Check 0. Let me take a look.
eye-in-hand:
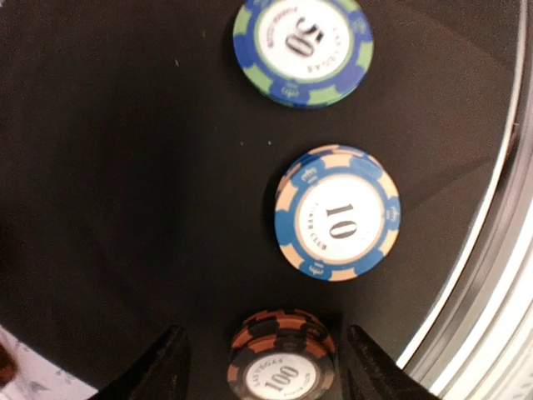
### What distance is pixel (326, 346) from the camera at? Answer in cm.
9.0cm

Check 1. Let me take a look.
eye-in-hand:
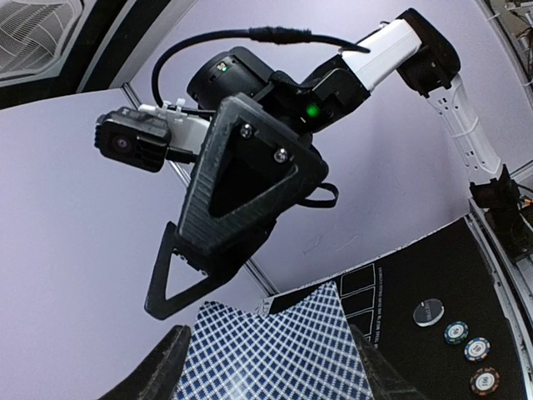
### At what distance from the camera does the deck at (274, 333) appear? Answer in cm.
9.0cm

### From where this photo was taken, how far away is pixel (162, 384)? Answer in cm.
6.3cm

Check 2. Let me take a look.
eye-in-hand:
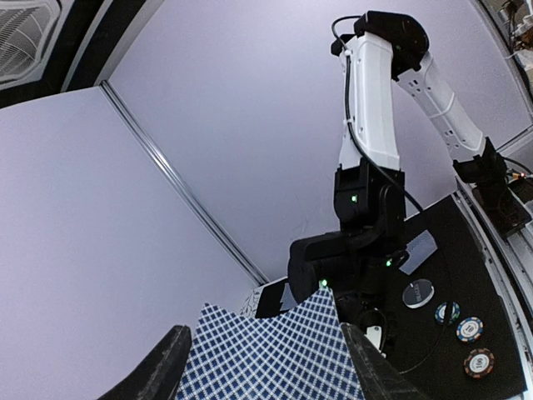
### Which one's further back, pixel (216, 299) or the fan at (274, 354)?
pixel (216, 299)

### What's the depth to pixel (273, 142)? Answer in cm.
79.4cm

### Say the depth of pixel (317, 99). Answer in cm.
70.3cm

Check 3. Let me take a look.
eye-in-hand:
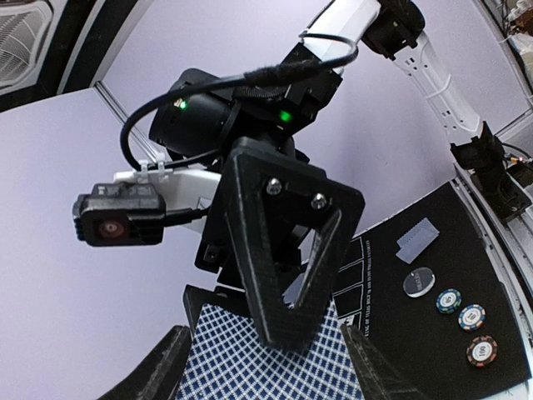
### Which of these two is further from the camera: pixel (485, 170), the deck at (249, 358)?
pixel (485, 170)

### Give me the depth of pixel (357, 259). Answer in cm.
63.4cm

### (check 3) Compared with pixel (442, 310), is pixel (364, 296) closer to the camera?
no

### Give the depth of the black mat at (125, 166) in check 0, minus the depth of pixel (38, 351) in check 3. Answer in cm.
-31.9cm

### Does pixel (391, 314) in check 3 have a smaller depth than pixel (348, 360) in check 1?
no

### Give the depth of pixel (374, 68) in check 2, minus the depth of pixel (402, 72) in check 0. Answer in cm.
22.9cm

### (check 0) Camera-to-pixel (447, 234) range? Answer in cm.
9.1cm

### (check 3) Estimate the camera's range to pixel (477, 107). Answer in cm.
56.5cm

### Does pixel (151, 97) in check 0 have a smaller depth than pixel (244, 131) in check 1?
yes

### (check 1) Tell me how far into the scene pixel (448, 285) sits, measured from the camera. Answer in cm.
44.9cm

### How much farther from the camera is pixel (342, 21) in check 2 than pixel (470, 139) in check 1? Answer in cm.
22.8cm

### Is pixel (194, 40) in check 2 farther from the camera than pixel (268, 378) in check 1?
yes

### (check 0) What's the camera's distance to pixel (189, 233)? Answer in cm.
9.2cm

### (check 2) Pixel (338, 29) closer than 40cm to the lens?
no

